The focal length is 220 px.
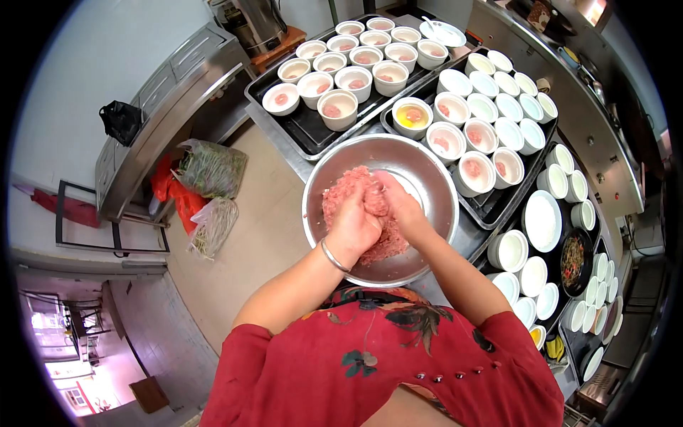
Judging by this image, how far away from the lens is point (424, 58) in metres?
0.52

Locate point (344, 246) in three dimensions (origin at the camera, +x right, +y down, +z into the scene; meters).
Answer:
(0.001, 0.047, 0.296)

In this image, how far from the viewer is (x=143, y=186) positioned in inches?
52.47

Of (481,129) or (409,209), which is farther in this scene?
(481,129)

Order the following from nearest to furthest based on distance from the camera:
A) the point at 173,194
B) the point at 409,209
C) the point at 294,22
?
the point at 409,209 < the point at 173,194 < the point at 294,22

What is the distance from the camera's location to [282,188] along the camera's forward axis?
1.49 meters

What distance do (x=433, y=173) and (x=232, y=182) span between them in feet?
4.27

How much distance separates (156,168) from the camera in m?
1.08

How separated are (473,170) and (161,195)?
6.192ft

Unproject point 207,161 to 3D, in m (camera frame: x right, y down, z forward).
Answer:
(-0.878, -0.326, 1.195)

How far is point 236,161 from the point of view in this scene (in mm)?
1339

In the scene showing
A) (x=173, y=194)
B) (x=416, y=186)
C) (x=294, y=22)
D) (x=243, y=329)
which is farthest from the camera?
(x=294, y=22)

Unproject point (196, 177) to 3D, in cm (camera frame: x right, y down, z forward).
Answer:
(-94.6, -22.2, 116.4)

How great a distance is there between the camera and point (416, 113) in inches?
19.24

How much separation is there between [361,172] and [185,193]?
1.30m

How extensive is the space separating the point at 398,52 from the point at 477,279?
0.63 meters

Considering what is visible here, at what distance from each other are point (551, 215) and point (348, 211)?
58.0 cm

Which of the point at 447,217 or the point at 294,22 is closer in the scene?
the point at 447,217

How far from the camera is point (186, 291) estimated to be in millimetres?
1395

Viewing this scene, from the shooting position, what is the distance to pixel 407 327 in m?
0.23

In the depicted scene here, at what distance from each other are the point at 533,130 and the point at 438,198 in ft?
1.28

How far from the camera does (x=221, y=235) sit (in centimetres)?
130.4

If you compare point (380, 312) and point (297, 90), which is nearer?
point (380, 312)
